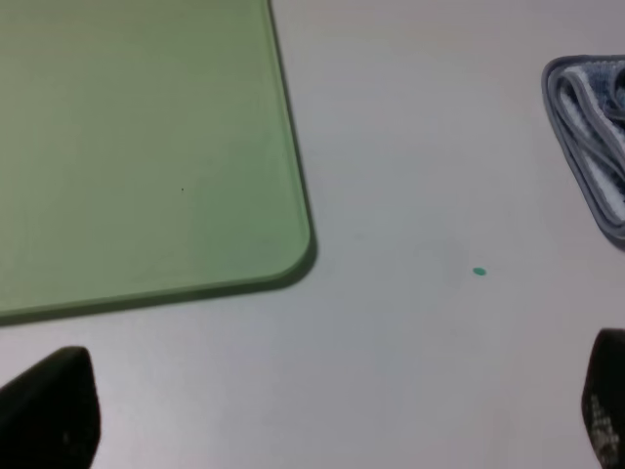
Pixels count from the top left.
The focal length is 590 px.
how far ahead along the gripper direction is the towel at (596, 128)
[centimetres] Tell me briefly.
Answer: The along-axis distance from the fingertips to the towel at (596, 128) works out to 31.4 centimetres.
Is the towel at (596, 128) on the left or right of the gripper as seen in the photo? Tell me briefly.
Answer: The lateral correction needed for the towel at (596, 128) is to the right.
